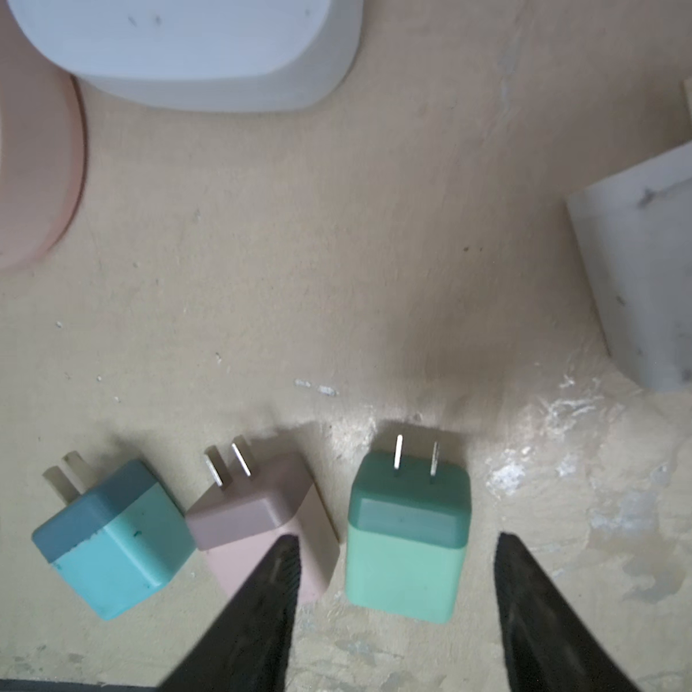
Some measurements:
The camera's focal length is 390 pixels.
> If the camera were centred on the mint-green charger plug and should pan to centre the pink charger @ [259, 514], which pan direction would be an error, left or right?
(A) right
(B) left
A
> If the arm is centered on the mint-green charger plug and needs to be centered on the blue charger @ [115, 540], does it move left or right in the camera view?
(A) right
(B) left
B
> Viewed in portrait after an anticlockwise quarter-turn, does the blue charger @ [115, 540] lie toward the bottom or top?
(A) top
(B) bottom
B
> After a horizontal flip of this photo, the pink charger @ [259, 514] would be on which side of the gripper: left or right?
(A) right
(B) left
A
